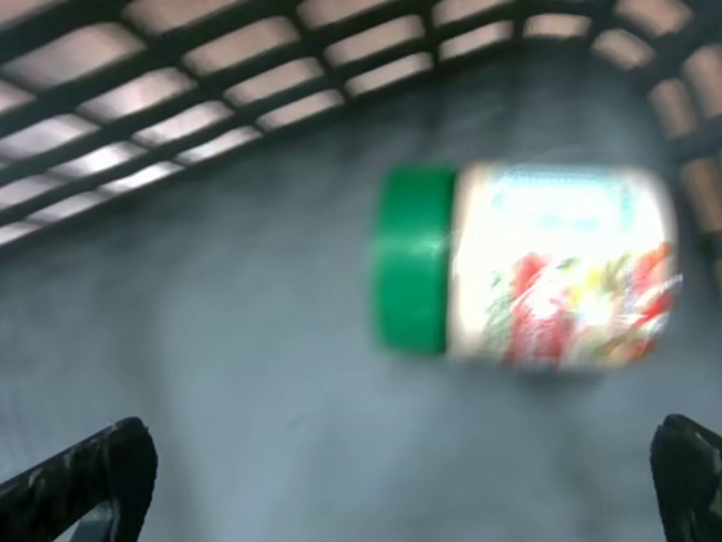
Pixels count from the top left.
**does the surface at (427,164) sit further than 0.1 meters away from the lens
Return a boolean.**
True

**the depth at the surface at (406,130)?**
Roughly 24.0 centimeters

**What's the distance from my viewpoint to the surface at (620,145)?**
Roughly 21.6 centimeters

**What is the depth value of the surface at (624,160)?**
Roughly 21.6 centimeters

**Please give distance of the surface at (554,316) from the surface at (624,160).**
Roughly 10.4 centimeters

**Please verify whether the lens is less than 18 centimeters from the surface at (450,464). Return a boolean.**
False

